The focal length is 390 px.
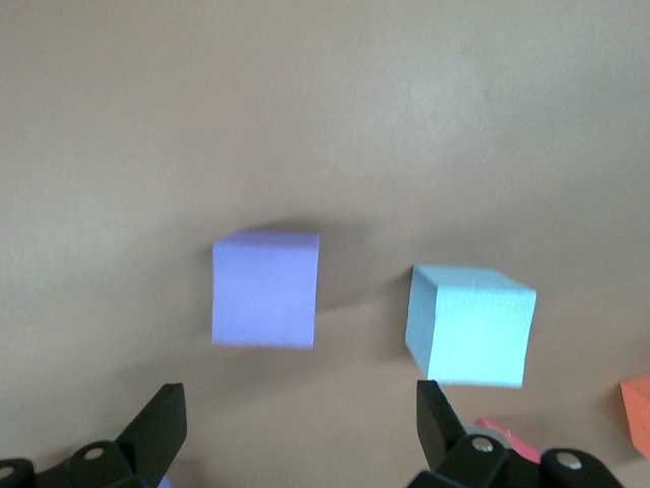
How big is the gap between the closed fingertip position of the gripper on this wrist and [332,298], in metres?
0.129

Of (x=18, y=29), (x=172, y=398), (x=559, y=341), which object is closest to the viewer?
(x=172, y=398)

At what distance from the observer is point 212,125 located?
26.8 cm

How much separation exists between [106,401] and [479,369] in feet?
0.894

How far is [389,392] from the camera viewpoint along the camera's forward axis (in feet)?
0.995

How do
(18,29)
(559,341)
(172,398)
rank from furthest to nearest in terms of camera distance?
1. (559,341)
2. (18,29)
3. (172,398)

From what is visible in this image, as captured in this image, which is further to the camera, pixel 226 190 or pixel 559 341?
pixel 559 341

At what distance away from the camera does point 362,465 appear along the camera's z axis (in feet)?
1.027

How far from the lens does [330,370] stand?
0.299 metres

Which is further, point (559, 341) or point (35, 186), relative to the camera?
point (559, 341)

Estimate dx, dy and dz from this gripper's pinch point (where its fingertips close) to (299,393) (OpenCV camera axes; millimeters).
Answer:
(-11, 54, 138)

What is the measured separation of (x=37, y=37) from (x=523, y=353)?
0.369 m

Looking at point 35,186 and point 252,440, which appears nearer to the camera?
point 35,186

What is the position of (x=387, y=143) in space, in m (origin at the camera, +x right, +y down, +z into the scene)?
(0.041, -0.070, 0.272)

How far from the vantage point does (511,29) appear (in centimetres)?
26.1

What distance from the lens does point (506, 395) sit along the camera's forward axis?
0.305 m

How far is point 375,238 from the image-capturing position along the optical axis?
0.928 feet

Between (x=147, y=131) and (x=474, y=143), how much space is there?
226 mm

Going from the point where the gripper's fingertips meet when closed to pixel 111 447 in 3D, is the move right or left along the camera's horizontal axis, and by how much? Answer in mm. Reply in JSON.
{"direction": "left", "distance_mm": 48}

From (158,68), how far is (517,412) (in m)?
0.366

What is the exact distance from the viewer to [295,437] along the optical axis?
0.308 m

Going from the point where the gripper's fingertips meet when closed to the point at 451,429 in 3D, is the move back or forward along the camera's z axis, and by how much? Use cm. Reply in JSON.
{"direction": "back", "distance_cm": 4.9}

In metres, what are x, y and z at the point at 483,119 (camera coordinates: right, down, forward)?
(0.108, -0.087, 0.270)

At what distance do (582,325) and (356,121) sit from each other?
22.9 cm

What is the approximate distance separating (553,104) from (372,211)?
0.145 m

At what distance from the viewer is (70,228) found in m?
0.277

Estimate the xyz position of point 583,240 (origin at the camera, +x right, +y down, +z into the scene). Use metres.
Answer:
(0.188, -0.004, 0.286)
